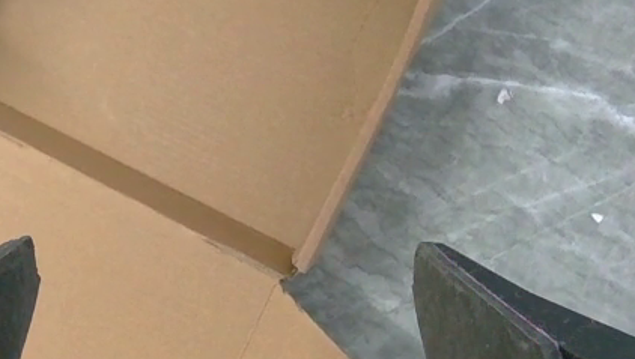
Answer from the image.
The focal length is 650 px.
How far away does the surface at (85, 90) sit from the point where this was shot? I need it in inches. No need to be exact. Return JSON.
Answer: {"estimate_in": 14}
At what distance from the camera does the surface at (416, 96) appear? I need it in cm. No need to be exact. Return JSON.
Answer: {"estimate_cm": 36}
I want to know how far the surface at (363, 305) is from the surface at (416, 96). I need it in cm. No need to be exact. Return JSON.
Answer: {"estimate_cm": 12}
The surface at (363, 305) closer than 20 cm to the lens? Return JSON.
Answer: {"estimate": false}
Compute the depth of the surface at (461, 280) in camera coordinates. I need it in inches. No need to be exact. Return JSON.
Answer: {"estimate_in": 5}
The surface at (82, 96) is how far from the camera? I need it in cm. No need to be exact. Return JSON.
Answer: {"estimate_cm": 36}
